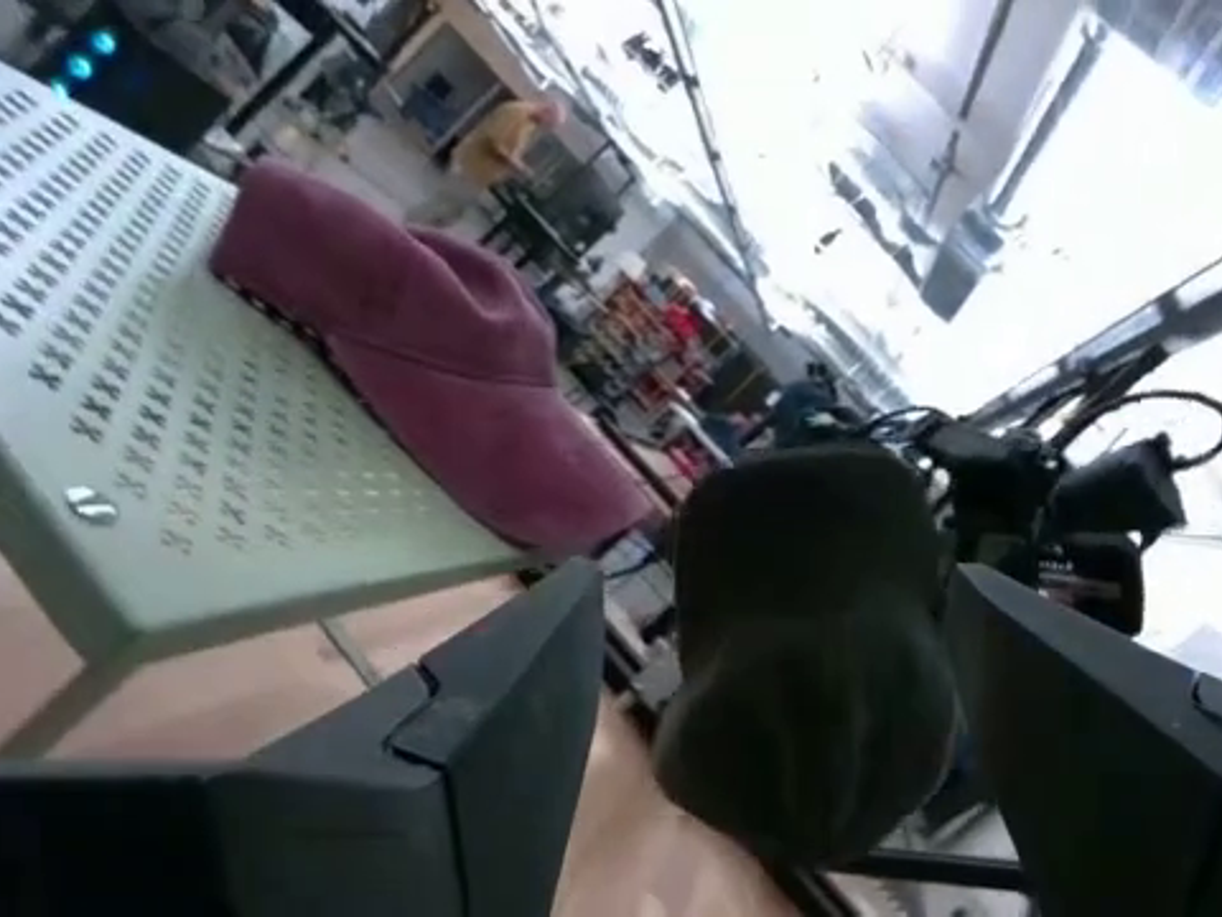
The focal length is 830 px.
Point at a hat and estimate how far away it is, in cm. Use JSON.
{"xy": [423, 314], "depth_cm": 32.9}
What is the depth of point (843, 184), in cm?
493.9
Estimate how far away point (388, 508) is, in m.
0.271
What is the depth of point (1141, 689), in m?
0.070
